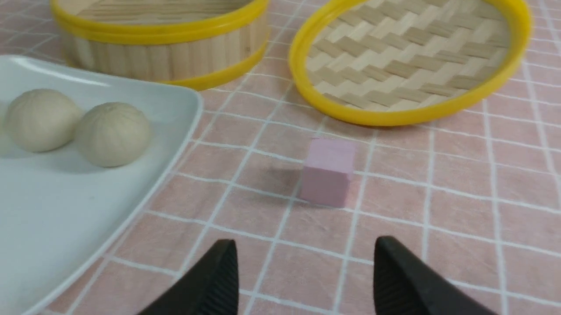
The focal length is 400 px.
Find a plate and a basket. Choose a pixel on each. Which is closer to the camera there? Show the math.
Plate: pixel (44, 228), depth ≈ 26.5 cm
Basket: pixel (162, 47), depth ≈ 36.0 cm
Compare the depths: 26.5 < 36.0
Closer to the camera: plate
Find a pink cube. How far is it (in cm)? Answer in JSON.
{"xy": [328, 170], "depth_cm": 26.9}
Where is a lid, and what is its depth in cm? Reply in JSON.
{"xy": [408, 116], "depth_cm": 33.8}
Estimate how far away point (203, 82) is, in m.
0.394
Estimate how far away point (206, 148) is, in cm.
33.4
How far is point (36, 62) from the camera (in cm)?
38.0
